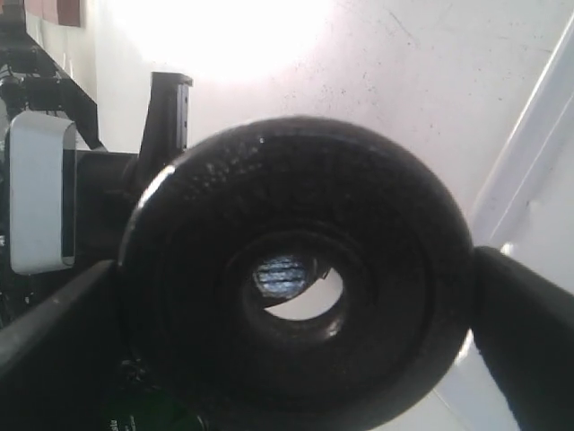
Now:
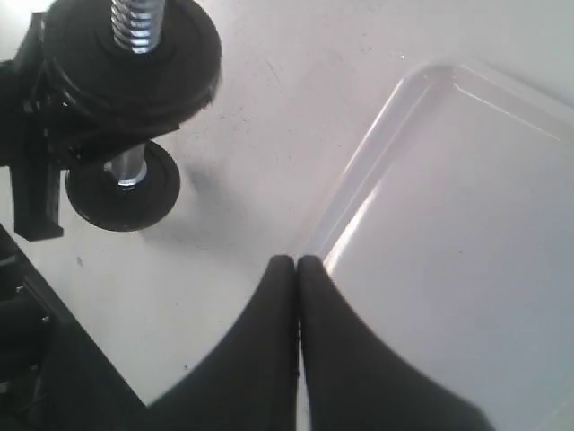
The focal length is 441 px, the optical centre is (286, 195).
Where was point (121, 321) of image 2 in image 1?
hidden
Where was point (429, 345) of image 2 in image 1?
out of view
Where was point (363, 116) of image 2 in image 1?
[534, 53]
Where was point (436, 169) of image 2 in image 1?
out of view
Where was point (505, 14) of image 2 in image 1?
out of view
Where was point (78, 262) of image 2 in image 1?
hidden
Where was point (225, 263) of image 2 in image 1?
hidden
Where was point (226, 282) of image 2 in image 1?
hidden
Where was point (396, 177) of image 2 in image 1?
out of view
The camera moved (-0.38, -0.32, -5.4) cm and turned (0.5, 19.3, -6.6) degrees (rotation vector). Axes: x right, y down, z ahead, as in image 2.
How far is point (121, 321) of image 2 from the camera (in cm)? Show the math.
In image 1: hidden, so can't triangulate
Depth by eye: about 47.3 cm
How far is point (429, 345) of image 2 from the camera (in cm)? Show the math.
In image 1: out of view, so can't triangulate
Depth by eye: about 27.2 cm
